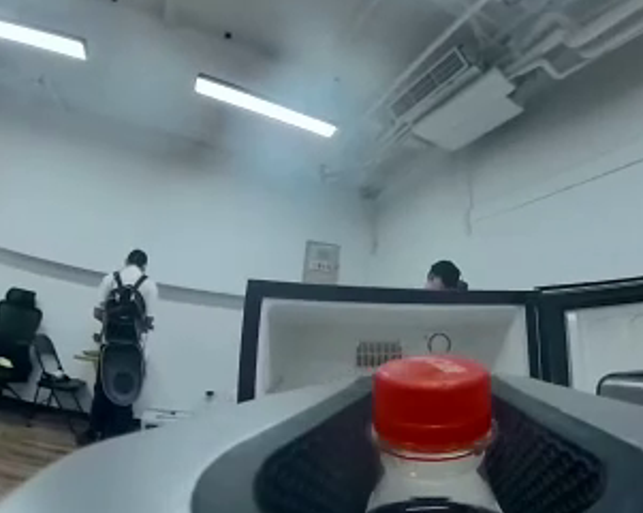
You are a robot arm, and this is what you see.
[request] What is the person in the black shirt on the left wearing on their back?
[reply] The person on the left wears a white shirt, not a black one, and has a black backpack on.
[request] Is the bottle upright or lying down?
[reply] Upright
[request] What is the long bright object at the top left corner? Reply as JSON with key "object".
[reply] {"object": "ceiling light"}
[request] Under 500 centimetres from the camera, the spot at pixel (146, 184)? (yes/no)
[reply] Yes
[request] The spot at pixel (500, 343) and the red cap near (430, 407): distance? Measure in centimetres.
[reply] 47.8 centimetres
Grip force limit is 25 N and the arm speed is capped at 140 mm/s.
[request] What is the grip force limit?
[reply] 25 N
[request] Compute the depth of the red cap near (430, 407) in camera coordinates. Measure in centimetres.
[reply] 7.7 centimetres
